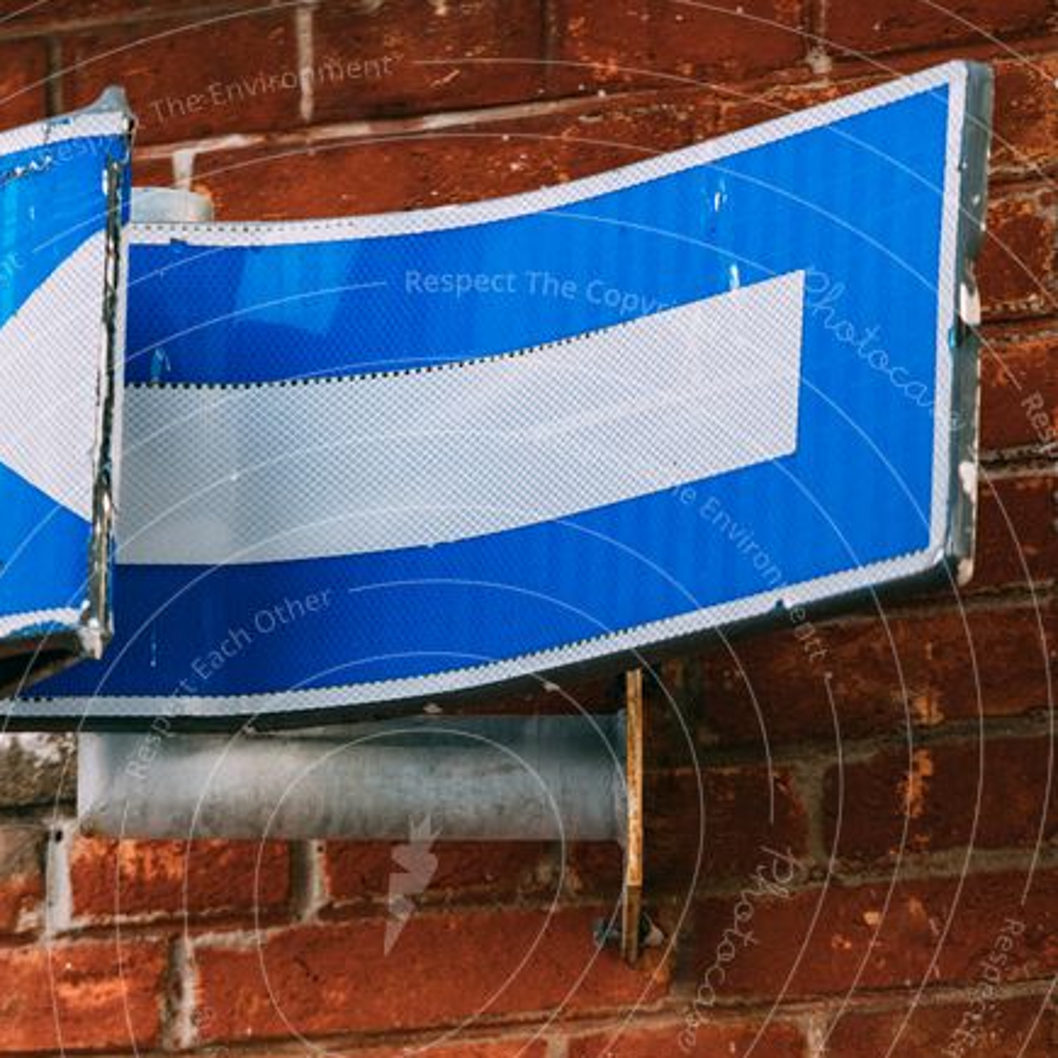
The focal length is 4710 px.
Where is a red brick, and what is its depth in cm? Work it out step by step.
Location: (446, 173)
Edges: (220, 217), (701, 108)
Size in the image = √((701 − 220)² + (217 − 108)²) = 493 px
Actual size ≈ 27.0 cm
Distance = focal length × actual size / size in the image = 4710 × 27.0 / 493 = 258.0 cm
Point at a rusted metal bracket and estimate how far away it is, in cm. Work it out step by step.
Location: (631, 830)
Edges: (628, 964), (636, 670)
Size in the image = √((636 − 628)² + (964 − 670)²) = 294 px
Actual size ≈ 15.1 cm
Distance = focal length × actual size / size in the image = 4710 × 15.1 / 294 = 241.9 cm
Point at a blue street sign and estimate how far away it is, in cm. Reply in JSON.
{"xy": [516, 424], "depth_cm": 229.3}
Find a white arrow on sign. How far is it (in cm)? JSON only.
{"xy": [390, 429], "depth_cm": 231.4}
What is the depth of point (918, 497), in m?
2.175
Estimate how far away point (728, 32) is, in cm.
256.9
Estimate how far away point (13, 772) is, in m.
2.559
